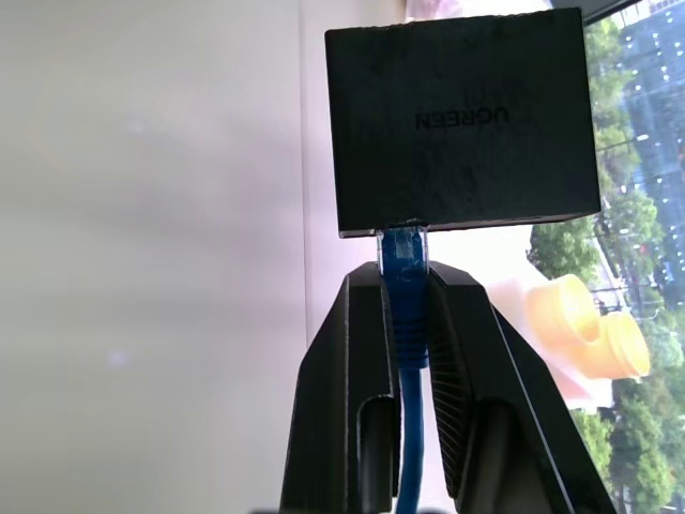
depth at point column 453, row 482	7.0 cm
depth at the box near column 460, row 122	8.7 cm
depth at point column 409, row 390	8.6 cm
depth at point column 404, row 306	9.0 cm
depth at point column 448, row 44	8.8 cm
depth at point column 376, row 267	9.6 cm
